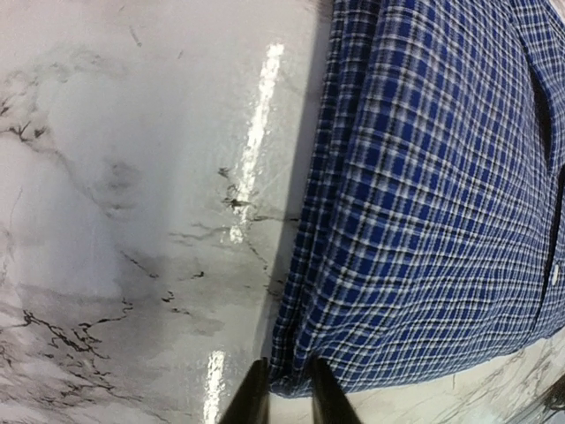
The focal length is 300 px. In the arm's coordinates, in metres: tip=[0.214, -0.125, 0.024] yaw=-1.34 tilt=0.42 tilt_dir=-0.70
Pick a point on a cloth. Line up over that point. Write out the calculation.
Cloth: pixel (428, 255)
Going straight down, the gripper lands at: (290, 372)
Offset right in the image ≈ 0.041 m
Offset up in the image ≈ 0.042 m
Image right, in the arm's axes = (cos(yaw), sin(yaw)) = (cos(-1.34), sin(-1.34)) = (0.229, -0.973)
Image up, in the arm's axes = (-sin(yaw), cos(yaw)) = (0.973, 0.229)
Move = offset right × image right + offset up × image up = 0.041 × (0.229, -0.973) + 0.042 × (0.973, 0.229) = (0.050, -0.030) m
Target = tip + move = (0.214, -0.125) + (0.050, -0.030) = (0.264, -0.155) m
Distance to move = √(0.050² + (-0.030)²) = 0.058 m
Lined up already (within 0.02 m)? 0.058 ≥ 0.02, so no
